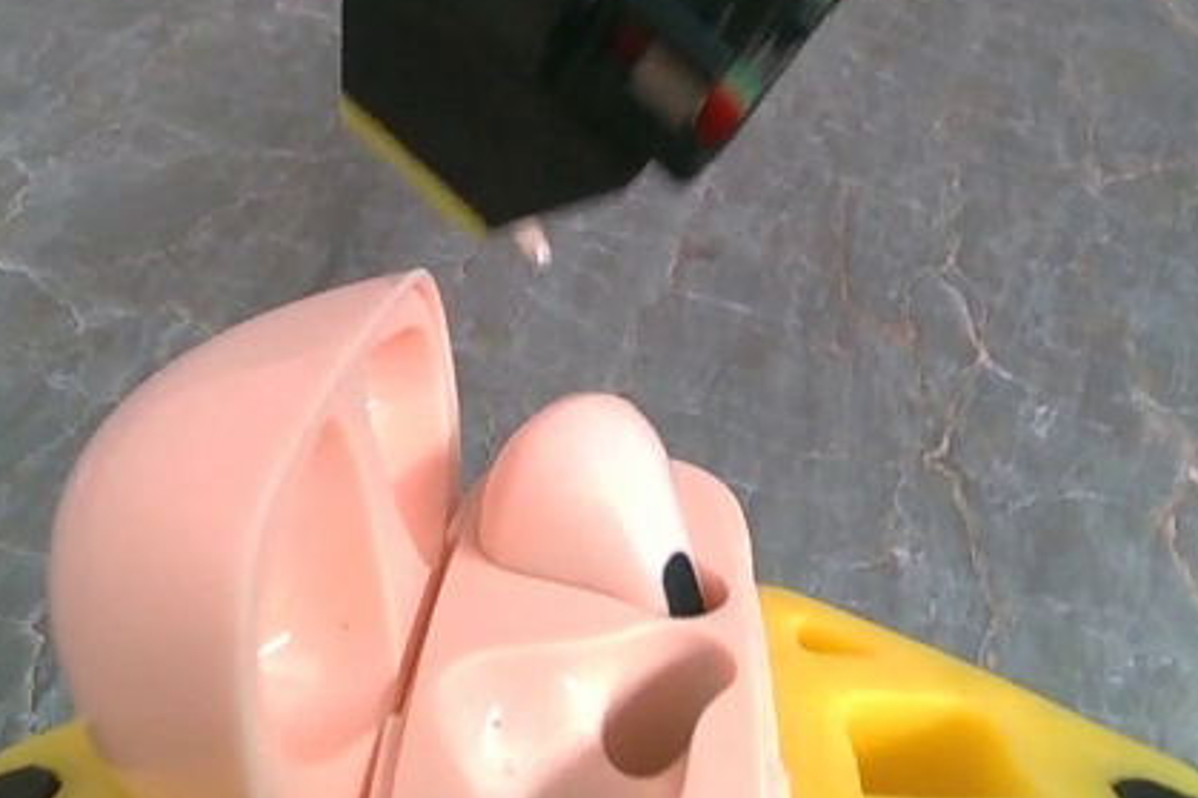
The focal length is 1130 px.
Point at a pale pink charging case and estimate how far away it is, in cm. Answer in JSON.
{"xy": [301, 659], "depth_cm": 6.0}
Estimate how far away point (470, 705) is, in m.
0.061
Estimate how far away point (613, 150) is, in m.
0.168
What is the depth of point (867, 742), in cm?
6.9
